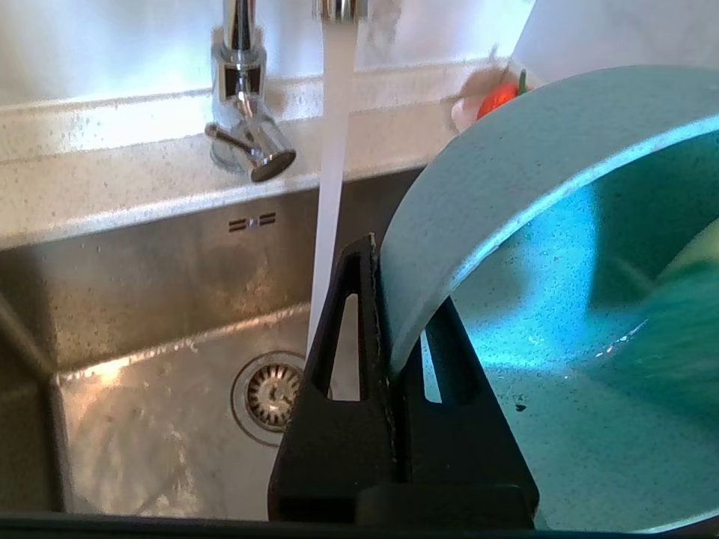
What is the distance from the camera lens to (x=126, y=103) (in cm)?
42.4

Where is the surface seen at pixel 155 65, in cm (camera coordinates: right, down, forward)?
(-18.0, -18.1, 42.1)

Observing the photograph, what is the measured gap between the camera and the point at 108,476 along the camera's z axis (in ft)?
1.495

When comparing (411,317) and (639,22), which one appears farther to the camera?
(639,22)

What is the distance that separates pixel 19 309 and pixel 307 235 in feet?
0.911

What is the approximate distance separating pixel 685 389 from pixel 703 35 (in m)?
0.438

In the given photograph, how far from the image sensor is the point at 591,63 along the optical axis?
545 millimetres

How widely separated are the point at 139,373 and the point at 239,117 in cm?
30.5

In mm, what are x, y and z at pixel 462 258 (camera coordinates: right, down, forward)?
(18, -2, 89)

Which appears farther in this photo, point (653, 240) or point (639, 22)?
point (639, 22)

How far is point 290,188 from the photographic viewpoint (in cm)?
46.1

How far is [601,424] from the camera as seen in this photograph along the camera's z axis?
0.178 m

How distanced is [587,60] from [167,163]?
45.7 centimetres

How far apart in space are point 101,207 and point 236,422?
10.15 inches

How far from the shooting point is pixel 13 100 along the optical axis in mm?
387

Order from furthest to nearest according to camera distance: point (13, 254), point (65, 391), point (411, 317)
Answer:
point (65, 391) > point (13, 254) > point (411, 317)

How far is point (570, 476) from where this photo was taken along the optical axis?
167 millimetres

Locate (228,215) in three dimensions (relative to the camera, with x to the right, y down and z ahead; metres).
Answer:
(-0.122, -0.051, 0.448)

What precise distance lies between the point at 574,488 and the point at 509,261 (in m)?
0.078

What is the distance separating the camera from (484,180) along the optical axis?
0.100 metres

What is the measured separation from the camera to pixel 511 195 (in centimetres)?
8.9

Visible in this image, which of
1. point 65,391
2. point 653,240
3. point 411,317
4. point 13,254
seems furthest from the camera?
point 65,391

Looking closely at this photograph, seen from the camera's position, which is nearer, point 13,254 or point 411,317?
point 411,317
